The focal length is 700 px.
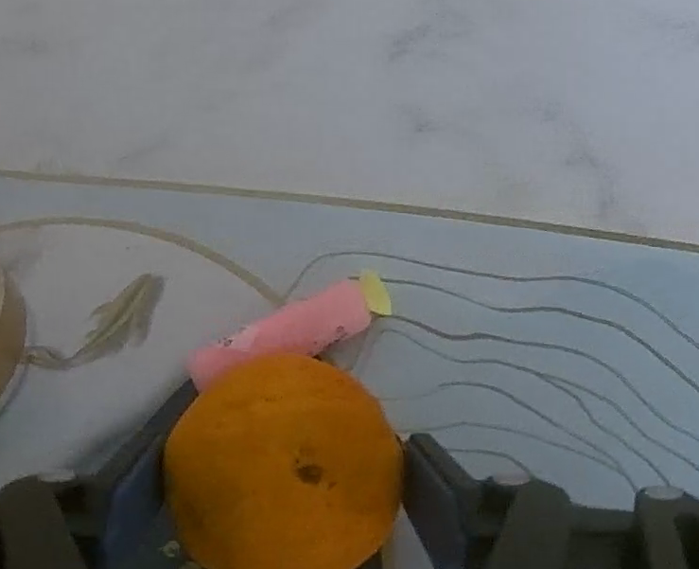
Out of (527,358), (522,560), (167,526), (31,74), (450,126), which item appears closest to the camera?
(522,560)

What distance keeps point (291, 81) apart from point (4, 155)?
0.13 meters

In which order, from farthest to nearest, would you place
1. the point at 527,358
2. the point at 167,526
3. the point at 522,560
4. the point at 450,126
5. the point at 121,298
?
1. the point at 450,126
2. the point at 121,298
3. the point at 527,358
4. the point at 167,526
5. the point at 522,560

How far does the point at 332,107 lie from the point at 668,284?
0.464 ft

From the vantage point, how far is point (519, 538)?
8.1 centimetres

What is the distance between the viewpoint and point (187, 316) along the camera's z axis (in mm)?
215

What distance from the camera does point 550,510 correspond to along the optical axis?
8.8 cm

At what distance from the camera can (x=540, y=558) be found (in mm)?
76

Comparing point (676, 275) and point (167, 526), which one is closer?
point (167, 526)

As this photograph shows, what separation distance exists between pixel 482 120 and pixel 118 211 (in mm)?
140

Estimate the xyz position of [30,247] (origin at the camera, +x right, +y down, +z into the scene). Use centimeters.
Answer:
(-11.5, -1.4, 23.7)

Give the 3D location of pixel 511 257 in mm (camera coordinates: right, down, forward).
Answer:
(52, -9, 221)

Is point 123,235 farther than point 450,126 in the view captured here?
No

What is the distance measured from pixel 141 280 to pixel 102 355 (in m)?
0.03

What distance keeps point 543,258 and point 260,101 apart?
129 mm

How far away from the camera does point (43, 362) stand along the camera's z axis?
0.21m

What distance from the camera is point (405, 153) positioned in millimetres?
251

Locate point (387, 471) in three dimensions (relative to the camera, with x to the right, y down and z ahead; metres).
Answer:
(0.007, 0.035, 0.128)

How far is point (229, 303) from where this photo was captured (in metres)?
0.22

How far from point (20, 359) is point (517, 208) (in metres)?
0.17

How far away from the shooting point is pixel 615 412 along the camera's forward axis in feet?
0.61

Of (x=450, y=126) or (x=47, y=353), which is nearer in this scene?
(x=47, y=353)

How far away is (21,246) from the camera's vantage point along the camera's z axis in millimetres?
237
